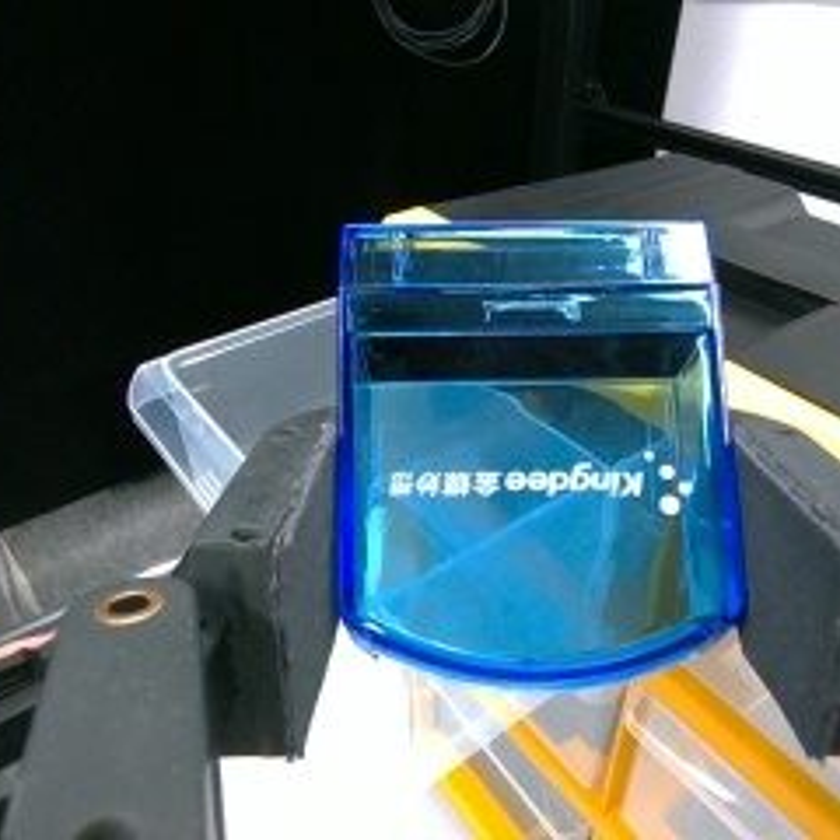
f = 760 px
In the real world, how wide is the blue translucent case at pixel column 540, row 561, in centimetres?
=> 4.9 centimetres.
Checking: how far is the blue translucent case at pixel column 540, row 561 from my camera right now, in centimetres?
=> 9.3 centimetres.
